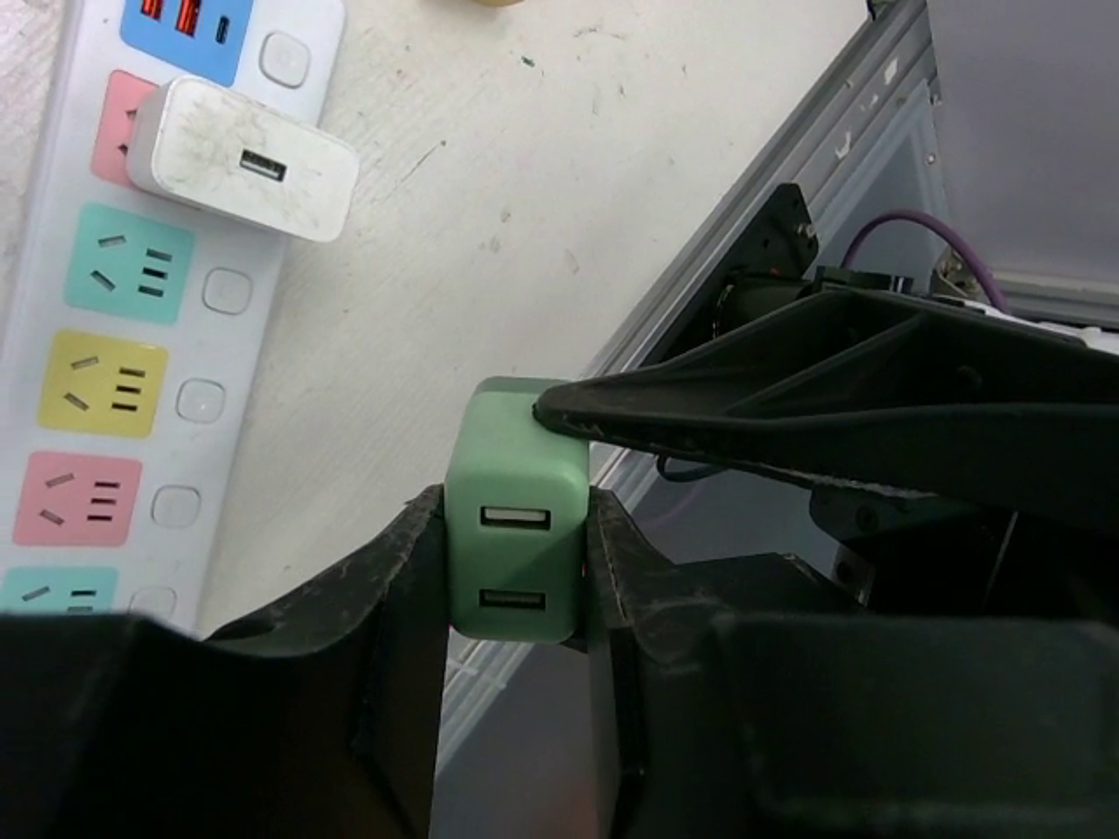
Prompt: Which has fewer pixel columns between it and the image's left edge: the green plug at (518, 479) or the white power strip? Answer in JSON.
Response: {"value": "the white power strip"}

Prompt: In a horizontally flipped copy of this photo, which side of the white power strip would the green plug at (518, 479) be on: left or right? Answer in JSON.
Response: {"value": "left"}

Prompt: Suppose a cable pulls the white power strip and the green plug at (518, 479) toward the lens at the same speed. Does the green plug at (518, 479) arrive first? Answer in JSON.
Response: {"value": "yes"}

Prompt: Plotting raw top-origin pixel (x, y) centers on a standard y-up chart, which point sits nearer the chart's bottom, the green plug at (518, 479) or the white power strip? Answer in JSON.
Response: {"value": "the white power strip"}

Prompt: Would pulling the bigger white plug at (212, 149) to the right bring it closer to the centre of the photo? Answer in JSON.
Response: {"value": "yes"}

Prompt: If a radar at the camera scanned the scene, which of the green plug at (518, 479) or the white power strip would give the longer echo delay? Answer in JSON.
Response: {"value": "the white power strip"}

